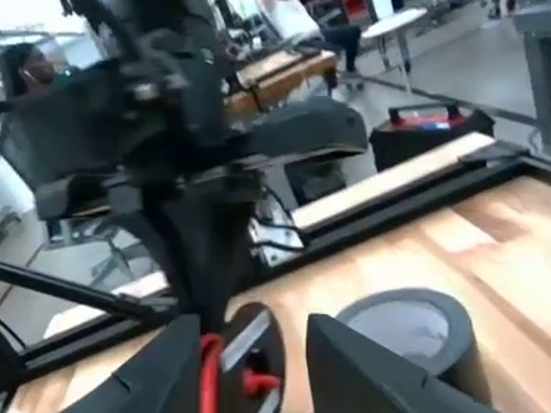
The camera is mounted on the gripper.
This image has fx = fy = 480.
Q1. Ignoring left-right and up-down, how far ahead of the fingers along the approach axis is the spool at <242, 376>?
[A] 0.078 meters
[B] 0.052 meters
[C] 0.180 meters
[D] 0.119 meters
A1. A

